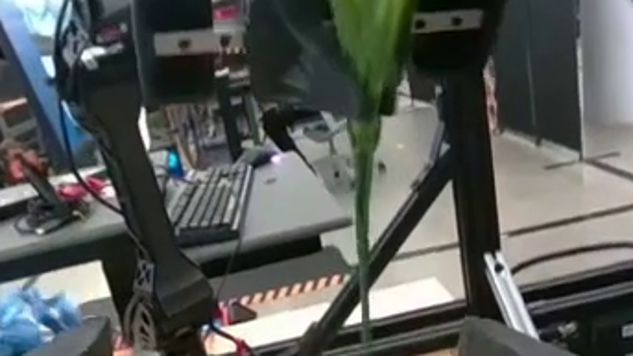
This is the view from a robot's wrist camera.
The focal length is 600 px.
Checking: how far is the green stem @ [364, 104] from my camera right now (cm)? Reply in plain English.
24.6 centimetres.
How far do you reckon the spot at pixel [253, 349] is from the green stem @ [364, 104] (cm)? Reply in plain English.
About 55.9 centimetres apart.
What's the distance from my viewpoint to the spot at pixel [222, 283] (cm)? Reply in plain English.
It's 99.0 centimetres away.
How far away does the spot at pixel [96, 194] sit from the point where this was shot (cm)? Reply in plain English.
It's 113.0 centimetres away.
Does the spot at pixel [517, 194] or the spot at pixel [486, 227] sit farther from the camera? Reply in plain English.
It's the spot at pixel [517, 194].
